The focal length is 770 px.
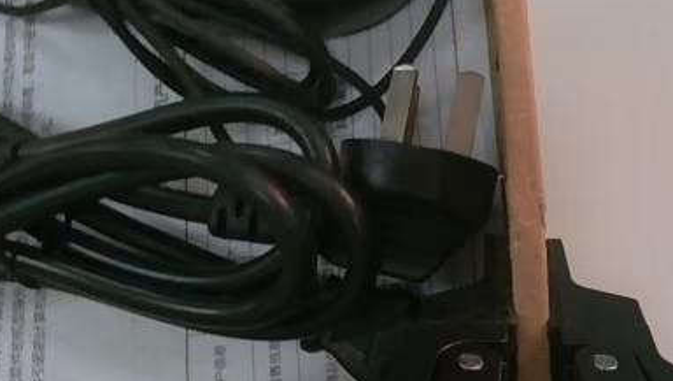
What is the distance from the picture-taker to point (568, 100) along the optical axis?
0.980ft

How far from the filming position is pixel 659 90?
284 millimetres

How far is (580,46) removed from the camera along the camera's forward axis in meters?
0.301

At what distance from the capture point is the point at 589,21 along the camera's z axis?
30.2 cm

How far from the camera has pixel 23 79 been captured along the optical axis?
218 millimetres

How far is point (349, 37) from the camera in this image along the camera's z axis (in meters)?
0.195

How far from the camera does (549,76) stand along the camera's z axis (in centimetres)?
30.4

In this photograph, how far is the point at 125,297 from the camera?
6.32 inches

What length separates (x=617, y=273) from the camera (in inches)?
10.95
